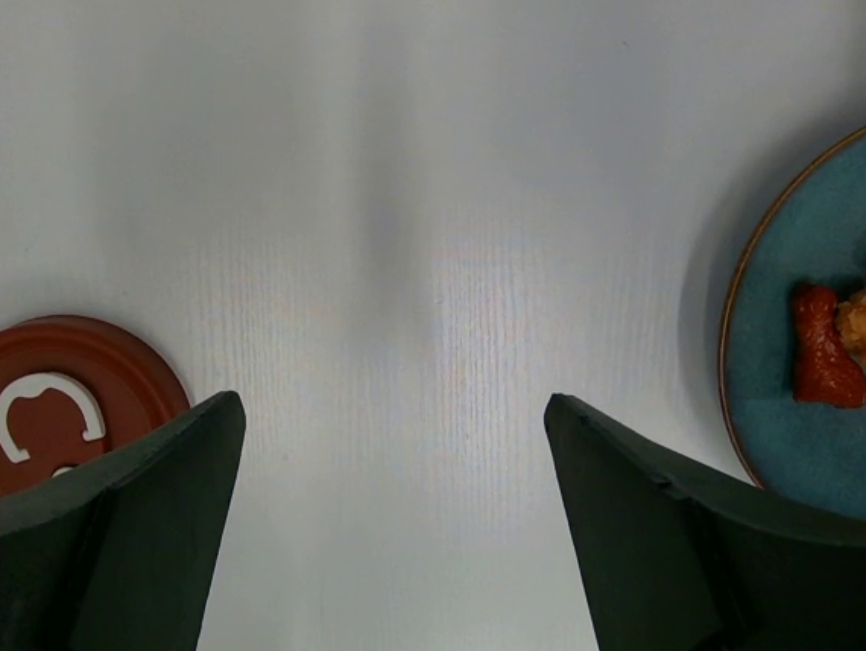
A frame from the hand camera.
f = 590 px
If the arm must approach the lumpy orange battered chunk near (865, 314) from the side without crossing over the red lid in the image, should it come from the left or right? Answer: right
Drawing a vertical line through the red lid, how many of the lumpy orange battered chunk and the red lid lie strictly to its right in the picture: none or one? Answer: one
